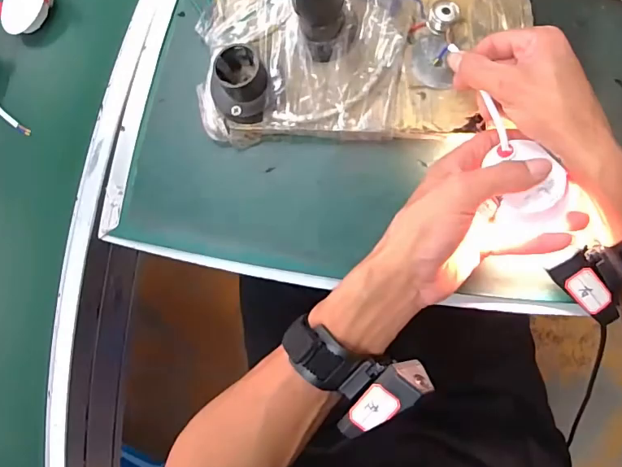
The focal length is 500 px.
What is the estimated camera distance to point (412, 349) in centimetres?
50.1

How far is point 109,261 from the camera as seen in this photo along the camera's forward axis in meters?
0.477

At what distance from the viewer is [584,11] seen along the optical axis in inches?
14.90

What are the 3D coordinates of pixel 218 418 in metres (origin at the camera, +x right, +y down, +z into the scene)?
(-0.066, 0.129, 0.328)

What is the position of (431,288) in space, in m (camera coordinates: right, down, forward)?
(0.076, 0.037, 0.315)

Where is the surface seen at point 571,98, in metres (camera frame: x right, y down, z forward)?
(0.168, -0.083, 0.283)

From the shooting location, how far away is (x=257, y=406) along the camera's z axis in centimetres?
32.3

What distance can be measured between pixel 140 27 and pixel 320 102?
21.6 cm

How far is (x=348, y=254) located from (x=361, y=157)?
0.079m

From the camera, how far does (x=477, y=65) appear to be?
32.9cm

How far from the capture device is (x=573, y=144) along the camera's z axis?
0.285m

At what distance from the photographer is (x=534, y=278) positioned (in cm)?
36.1

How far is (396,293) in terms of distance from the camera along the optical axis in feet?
1.018

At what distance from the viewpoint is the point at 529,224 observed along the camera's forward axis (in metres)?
0.316

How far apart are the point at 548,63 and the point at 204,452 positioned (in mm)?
356
